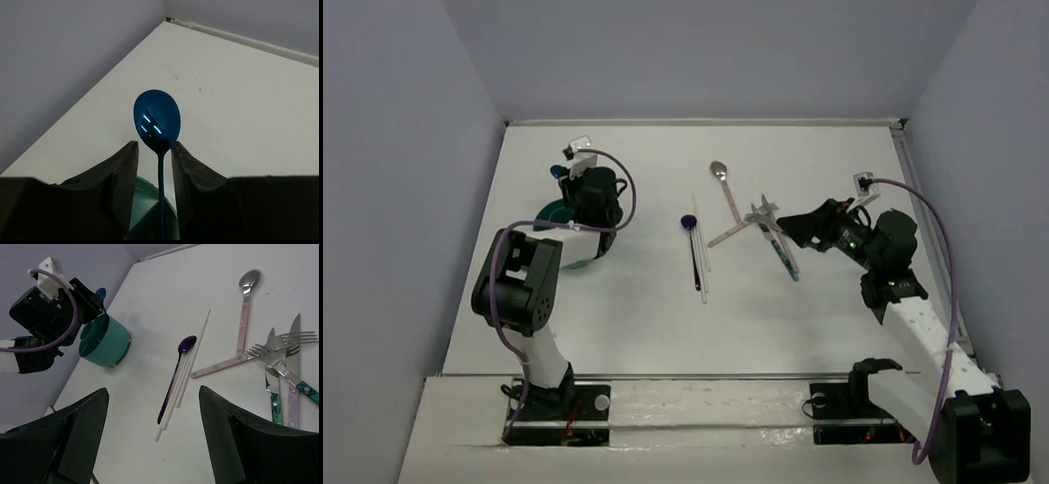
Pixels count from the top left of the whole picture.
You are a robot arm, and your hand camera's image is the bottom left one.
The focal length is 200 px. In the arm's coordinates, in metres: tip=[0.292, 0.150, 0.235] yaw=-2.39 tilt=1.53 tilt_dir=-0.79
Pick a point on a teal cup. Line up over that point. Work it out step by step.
Teal cup: at (105, 341)
Where the gripper would land: (247, 448)
Error right in the image ≈ -0.265 m
Error up in the image ≈ 0.293 m
Image right, in the arm's axes = (cos(yaw), sin(yaw)) = (cos(-2.39), sin(-2.39)) = (-0.731, -0.683)
Image up, in the arm's axes = (-sin(yaw), cos(yaw)) = (0.683, -0.731)
Move = error right × image right + error up × image up = -0.265 × (-0.731, -0.683) + 0.293 × (0.683, -0.731) = (0.394, -0.033) m
New position = tip + move = (0.292, 0.150) + (0.394, -0.033) = (0.686, 0.117) m
Length of the move = √(0.394² + (-0.033)²) = 0.395 m
Lined up to begin with (within 0.02 m)? 0.395 ≥ 0.02, so no
